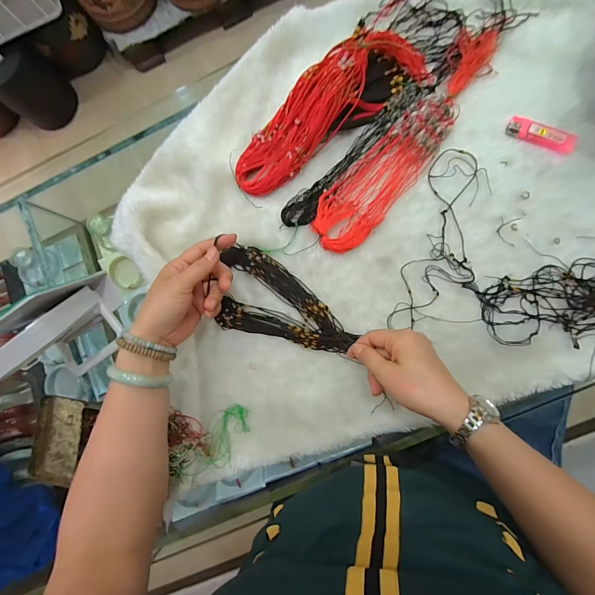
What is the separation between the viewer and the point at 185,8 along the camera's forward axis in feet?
4.246

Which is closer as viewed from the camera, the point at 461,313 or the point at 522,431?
the point at 461,313

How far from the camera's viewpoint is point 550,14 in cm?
41.1

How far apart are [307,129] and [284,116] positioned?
1.48 inches

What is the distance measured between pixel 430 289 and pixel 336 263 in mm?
122

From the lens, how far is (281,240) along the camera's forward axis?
440mm

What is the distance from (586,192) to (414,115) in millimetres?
226

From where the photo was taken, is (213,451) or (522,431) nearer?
(213,451)

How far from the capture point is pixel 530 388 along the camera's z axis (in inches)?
15.43

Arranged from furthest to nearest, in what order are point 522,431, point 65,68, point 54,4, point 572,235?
point 65,68 → point 54,4 → point 522,431 → point 572,235

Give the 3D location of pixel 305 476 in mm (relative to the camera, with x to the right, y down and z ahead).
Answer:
(11, 245, 453)

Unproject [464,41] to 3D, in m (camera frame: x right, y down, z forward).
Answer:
(0.211, -0.322, 0.418)

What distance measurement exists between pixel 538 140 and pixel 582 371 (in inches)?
11.04

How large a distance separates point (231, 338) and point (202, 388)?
0.247ft

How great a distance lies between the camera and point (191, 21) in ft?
4.416

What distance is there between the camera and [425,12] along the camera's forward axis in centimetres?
42.5

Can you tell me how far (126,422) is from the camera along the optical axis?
1.074 feet

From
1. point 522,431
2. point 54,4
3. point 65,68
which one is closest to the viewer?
point 522,431

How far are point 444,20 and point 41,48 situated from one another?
60.53 inches

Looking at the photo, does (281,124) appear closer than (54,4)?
Yes

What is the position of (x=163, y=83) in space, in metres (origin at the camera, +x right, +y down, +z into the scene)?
(-0.613, -0.981, 1.517)

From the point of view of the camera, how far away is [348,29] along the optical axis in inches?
17.61

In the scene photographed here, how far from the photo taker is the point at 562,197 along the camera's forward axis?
0.405 metres
